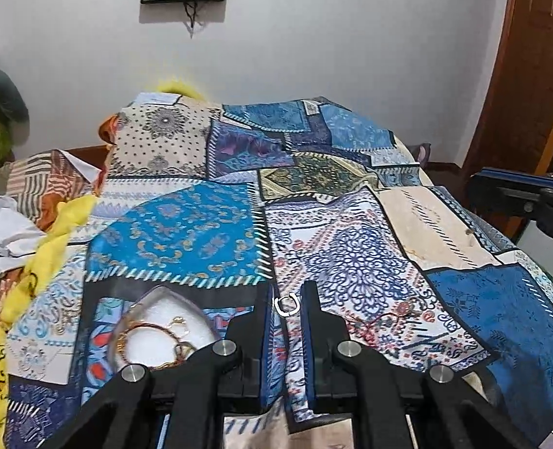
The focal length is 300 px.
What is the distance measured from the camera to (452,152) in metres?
2.013

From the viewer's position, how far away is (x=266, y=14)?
1.184 meters

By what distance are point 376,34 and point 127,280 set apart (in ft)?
5.553

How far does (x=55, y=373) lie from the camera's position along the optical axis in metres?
0.218

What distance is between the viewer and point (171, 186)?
0.565 meters

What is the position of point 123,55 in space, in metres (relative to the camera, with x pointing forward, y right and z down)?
(1.131, -0.750, -0.808)

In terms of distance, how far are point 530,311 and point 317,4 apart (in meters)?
1.542

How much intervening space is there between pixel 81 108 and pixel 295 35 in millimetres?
1168

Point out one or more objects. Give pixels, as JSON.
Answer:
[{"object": "small silver ring", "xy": [286, 306]}]

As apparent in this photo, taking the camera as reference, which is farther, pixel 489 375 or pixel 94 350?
pixel 94 350

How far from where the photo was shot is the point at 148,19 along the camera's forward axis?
105.7 cm

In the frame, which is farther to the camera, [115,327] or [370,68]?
[370,68]

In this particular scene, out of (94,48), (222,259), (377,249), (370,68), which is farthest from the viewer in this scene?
(370,68)

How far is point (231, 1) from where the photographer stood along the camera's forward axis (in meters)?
1.106

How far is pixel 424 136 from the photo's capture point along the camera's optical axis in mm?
1863

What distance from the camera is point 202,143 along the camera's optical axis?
64.2 centimetres

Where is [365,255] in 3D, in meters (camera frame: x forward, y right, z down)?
(0.306, 0.094, 0.034)

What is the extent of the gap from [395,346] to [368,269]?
0.092 metres
